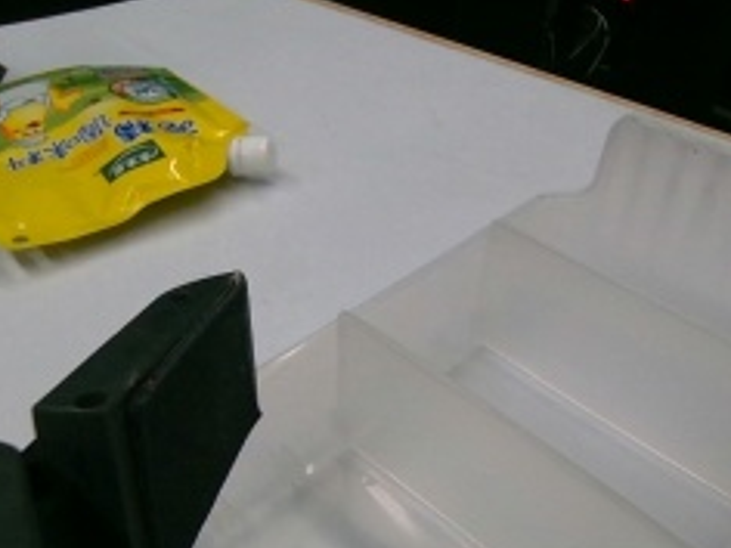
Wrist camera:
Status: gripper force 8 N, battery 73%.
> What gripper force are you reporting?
8 N
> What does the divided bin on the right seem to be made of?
It seems to be made of translucent plastic.
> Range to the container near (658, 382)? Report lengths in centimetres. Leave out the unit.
21.8
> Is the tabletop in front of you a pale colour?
Yes, it's whitish.
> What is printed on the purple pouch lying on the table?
The pouch is yellow, not purple; it has Asian-script writing and pictures.
